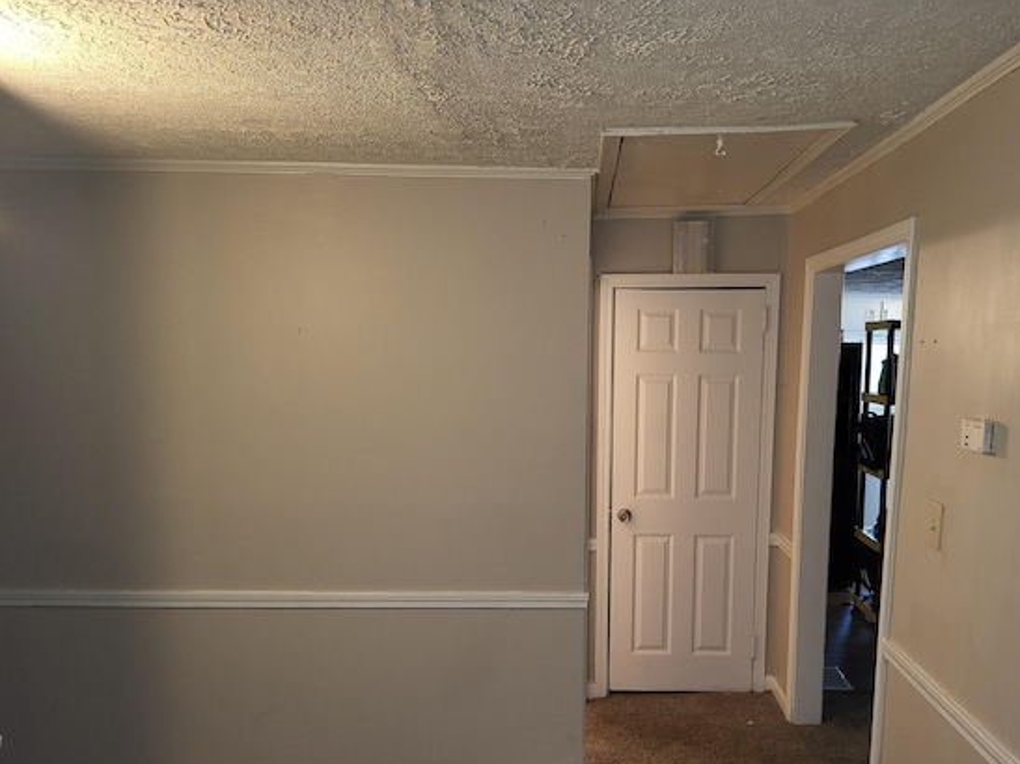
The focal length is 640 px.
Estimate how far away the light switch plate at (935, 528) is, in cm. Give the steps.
Opposite edges: (937, 500), (934, 548)
Real span ~ 12.9 cm
Apparent span = sqrt((937 - 934)**2 + (548 - 500)**2) = 48 px
Depth = focal length * real span / apparent span = 640 * 12.9 / 48 = 172.0 cm
